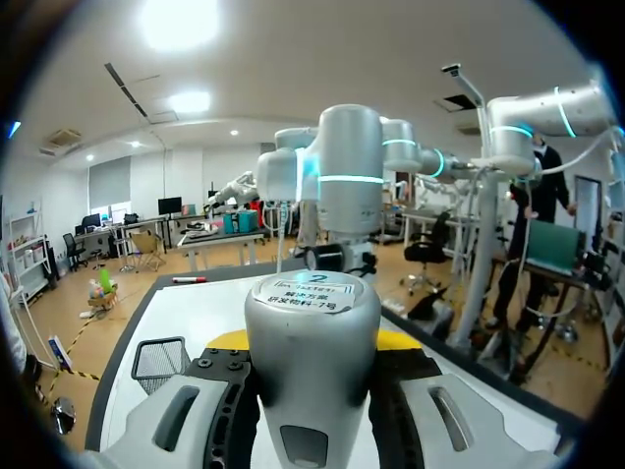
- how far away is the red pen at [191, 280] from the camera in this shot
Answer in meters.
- 0.64m
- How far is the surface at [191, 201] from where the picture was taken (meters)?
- 4.35m
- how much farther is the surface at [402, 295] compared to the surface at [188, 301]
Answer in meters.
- 1.51m
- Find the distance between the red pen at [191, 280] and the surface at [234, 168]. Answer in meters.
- 4.68m
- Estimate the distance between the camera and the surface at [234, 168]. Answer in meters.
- 4.70m
